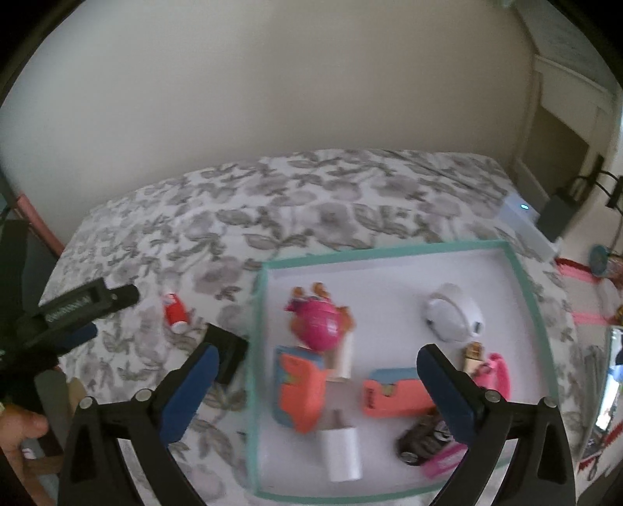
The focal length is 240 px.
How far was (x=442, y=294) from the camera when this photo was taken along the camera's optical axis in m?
0.19

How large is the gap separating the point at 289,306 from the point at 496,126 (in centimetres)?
55.1

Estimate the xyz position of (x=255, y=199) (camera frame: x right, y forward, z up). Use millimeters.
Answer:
(-98, 368, 122)

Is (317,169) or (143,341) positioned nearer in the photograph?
(143,341)

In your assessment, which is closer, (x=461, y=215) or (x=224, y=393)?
(x=224, y=393)

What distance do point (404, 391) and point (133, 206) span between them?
0.68m

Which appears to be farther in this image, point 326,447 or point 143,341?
point 143,341

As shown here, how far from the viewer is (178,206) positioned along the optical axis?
41.1cm

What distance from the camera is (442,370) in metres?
0.08

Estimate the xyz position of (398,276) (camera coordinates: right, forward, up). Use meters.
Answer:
(0.090, 0.248, -0.003)

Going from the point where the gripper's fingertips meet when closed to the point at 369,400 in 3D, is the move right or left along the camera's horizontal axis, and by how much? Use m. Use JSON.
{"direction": "right", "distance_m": 0.042}

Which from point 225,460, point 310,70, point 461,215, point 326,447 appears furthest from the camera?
point 310,70

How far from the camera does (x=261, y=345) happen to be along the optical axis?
220 millimetres

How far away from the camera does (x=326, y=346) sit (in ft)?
0.57

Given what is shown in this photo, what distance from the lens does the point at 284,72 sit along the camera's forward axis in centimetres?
32.7

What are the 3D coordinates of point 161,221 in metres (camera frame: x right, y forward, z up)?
(-0.306, 0.396, 0.105)

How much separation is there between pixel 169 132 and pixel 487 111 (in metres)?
0.72

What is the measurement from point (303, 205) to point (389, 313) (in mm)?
193

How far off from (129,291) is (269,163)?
36.3 cm

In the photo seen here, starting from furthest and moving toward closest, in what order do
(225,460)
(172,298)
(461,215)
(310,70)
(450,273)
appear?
(310,70) > (461,215) > (172,298) > (450,273) > (225,460)

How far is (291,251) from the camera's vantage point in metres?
0.29

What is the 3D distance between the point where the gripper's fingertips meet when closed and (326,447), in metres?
0.09

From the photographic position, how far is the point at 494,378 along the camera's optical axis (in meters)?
0.17

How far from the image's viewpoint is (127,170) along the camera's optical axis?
0.50 metres

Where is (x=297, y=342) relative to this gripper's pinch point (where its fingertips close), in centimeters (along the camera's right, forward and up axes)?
(-1.9, 9.9, -3.0)

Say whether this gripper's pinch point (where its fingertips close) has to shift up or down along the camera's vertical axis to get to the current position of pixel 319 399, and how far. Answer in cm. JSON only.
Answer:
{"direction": "down", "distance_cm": 5.8}

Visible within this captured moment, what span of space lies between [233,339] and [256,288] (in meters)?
0.08
